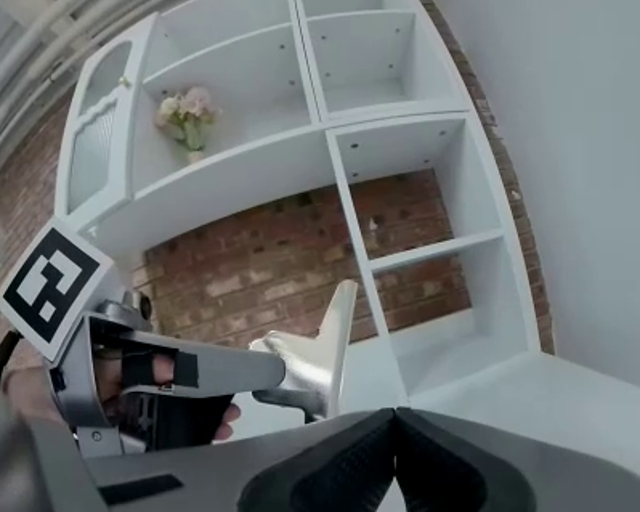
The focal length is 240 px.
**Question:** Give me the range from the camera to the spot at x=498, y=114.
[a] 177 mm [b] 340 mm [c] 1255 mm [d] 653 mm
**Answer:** d

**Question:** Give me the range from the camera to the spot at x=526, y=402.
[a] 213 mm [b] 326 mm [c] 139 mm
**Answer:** a

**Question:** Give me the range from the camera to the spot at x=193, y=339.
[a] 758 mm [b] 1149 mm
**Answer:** a

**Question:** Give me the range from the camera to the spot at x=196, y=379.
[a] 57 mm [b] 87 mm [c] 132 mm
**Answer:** c

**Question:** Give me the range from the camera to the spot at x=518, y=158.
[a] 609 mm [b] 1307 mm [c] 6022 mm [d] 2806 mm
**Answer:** a

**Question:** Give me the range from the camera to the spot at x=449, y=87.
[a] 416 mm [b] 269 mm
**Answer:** a

